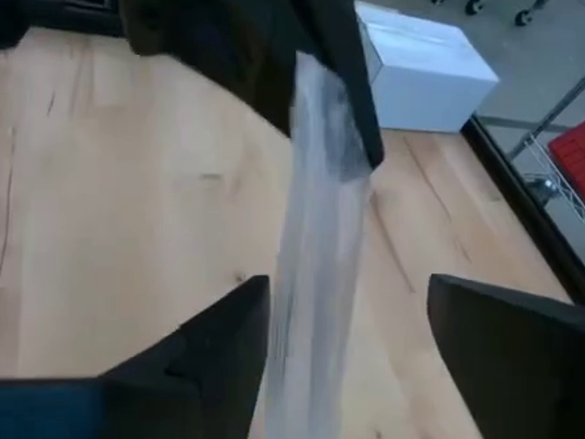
The image puts pixel <553, 267> at a depth of 41 centimeters.
Between pixel <516, 95> and pixel <54, 252>, the one more in the foreground is pixel <54, 252>.
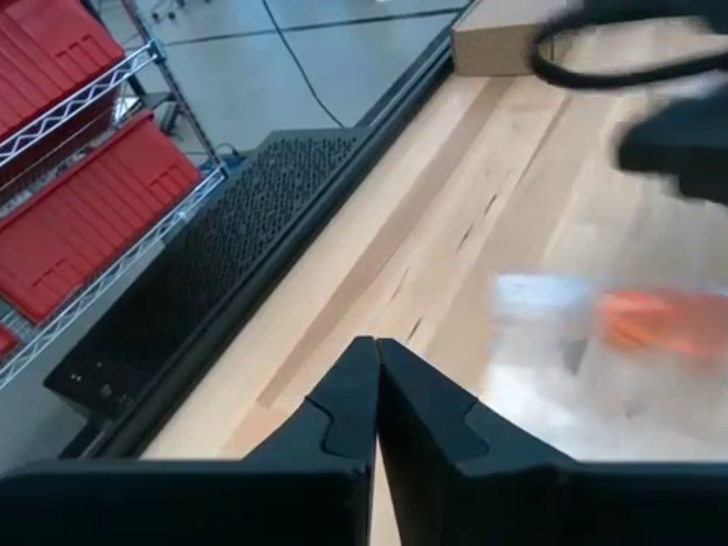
The image puts pixel <314, 143> at a depth of 86 centimeters.
Between pixel <358, 55> and pixel <11, 323>, the one more in the foreground is pixel <11, 323>.
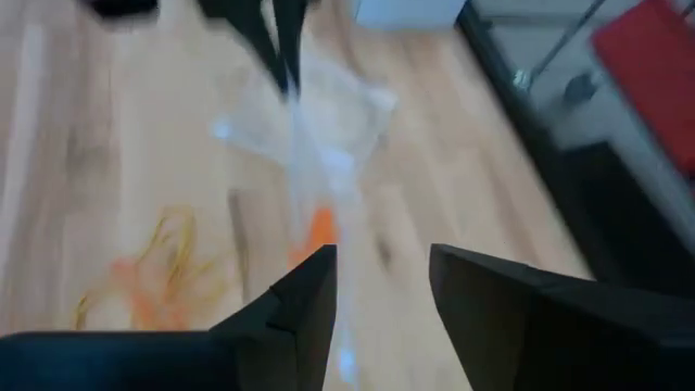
The image puts pixel <415, 313> at a depth of 32 centimeters.
Between pixel <593, 149> and pixel <299, 37>, the one more in the foreground is pixel <299, 37>.
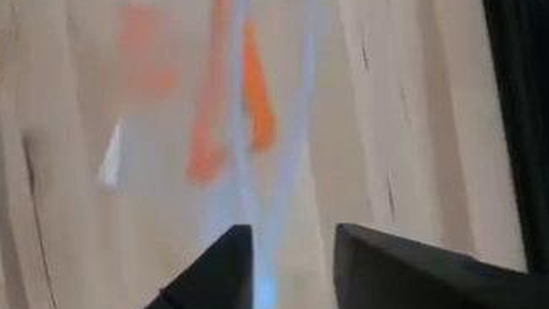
The image puts pixel <445, 113> at a depth of 40 centimeters.
Between pixel <384, 65> and pixel <220, 0>, the one more in the foreground is pixel <220, 0>.
